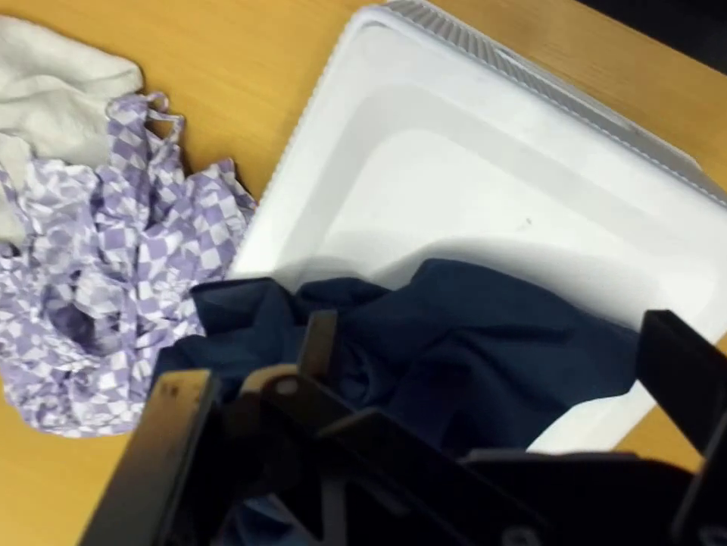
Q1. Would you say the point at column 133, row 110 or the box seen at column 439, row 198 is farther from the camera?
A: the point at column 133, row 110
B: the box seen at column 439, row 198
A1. A: the point at column 133, row 110

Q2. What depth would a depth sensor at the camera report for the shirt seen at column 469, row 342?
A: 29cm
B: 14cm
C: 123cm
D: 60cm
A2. A: 29cm

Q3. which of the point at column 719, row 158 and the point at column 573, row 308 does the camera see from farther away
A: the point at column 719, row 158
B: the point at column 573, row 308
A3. A: the point at column 719, row 158

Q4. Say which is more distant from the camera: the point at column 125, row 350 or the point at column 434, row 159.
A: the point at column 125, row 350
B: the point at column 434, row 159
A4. A: the point at column 125, row 350

